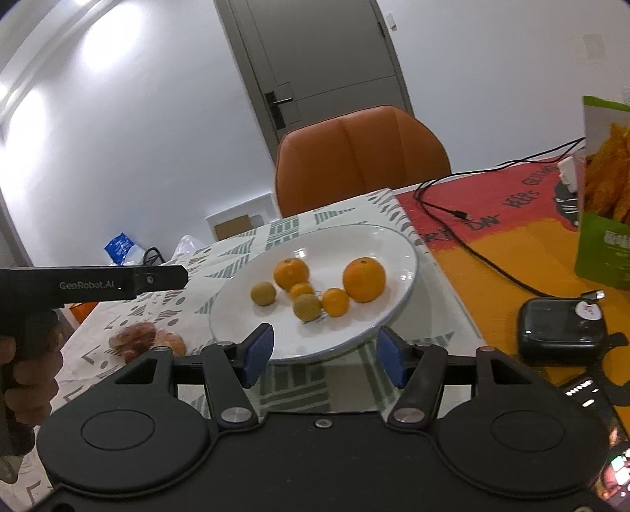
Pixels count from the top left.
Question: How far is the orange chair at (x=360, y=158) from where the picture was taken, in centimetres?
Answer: 78.4 centimeters.

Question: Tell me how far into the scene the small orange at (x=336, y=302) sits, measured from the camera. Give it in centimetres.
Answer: 25.6 centimeters.

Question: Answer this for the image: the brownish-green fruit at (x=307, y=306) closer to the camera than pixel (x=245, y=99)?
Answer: Yep.

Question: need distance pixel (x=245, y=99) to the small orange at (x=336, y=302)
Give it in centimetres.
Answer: 162.0 centimeters.

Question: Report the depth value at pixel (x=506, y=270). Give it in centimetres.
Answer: 24.9 centimeters.

